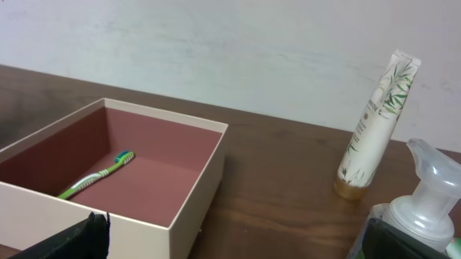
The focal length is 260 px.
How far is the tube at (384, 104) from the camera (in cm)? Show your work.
Actual size ≈ 20.5 cm
Opposite edges: (344, 197), (407, 54)
Size in pixels = sqrt((407 - 344)^2 + (197 - 54)^2) = 156 px
Distance from the camera = focal length * actual size / size in pixels = 260 * 20.5 / 156 = 34.2 cm
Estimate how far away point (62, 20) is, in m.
0.59
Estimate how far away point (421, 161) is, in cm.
18.4
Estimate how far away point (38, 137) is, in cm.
27.8
